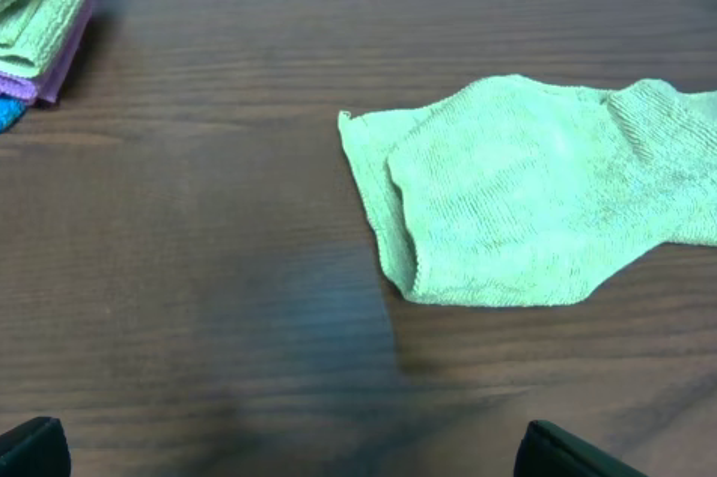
Measured against the claw, the green cloth at x=530, y=179 lies right.
The gripper's vertical error to the green cloth at x=530, y=179, expressed in its own frame, is 6mm up.
For the fingertips to be even with the green cloth at x=530, y=179, the arm must advance 173mm.
